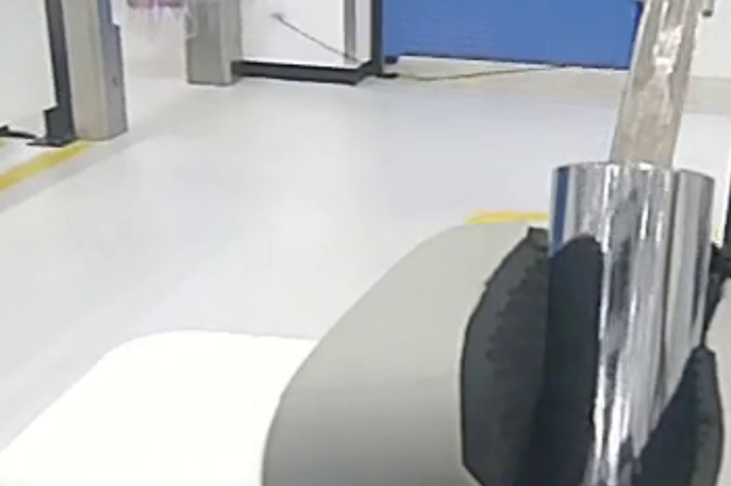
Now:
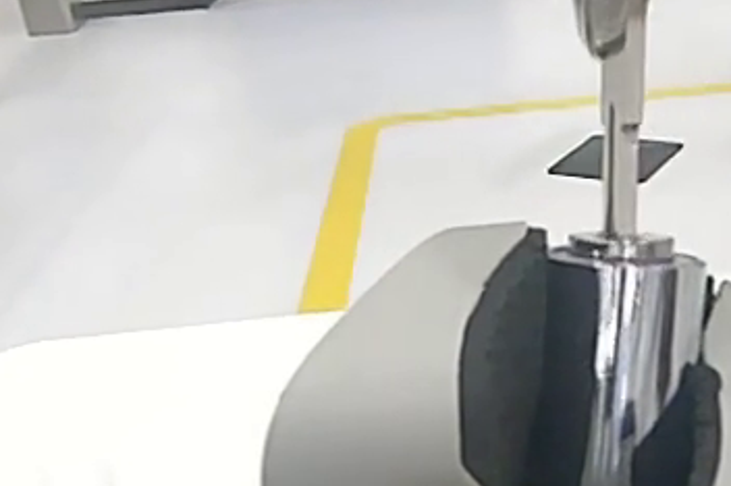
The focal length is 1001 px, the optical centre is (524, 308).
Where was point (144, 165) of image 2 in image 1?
[271, 216]
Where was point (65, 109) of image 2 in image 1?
[208, 152]
